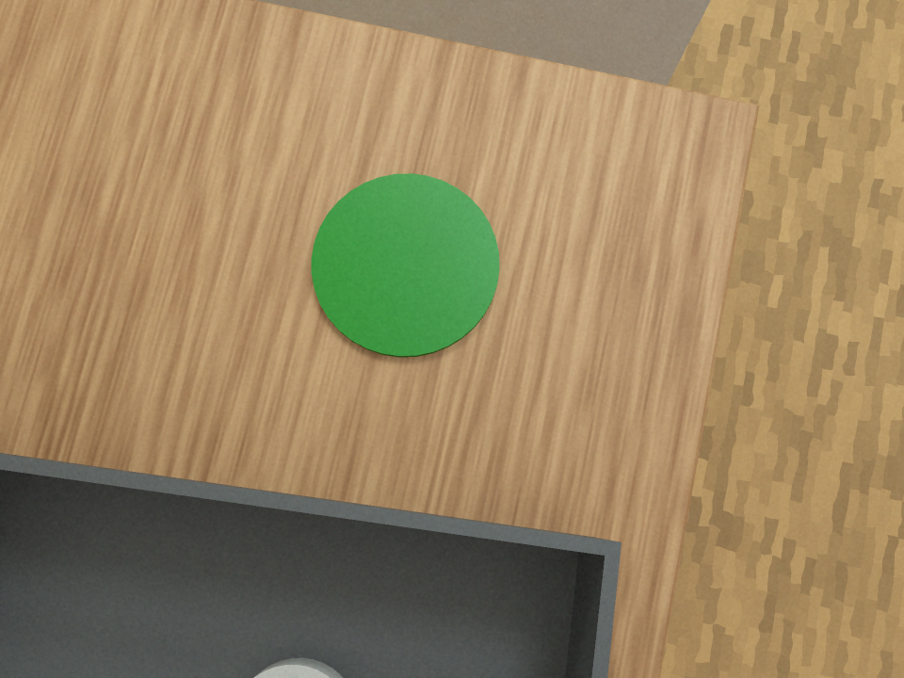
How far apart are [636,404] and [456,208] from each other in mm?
130

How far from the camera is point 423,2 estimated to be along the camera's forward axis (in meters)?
0.875

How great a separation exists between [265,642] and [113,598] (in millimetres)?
73

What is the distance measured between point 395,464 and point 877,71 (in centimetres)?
112.9

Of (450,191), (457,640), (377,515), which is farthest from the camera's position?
(450,191)

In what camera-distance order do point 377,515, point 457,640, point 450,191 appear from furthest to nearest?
1. point 450,191
2. point 457,640
3. point 377,515

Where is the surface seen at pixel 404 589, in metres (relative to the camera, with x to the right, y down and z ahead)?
(-0.022, 0.115, 0.429)

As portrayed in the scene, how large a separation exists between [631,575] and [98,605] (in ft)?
0.806

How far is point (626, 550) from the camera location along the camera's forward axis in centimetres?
43.5

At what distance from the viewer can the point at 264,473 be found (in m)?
0.441

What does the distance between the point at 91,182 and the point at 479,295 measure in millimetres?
203

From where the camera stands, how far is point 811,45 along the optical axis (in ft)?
4.241

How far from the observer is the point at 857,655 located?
1147 millimetres

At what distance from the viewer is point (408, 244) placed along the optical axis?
18.00 inches

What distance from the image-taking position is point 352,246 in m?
0.457

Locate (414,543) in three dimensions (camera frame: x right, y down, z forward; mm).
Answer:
(-17, 95, 432)

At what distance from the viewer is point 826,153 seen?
1.264 metres

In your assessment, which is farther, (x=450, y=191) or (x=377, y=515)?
(x=450, y=191)

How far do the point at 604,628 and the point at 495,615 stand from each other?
0.081 metres

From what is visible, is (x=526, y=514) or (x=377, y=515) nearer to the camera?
(x=377, y=515)

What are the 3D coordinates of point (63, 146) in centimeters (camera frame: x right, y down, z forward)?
(-19.6, -9.7, 47.0)

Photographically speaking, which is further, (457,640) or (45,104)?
(45,104)

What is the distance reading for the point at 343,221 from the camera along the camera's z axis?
18.08 inches
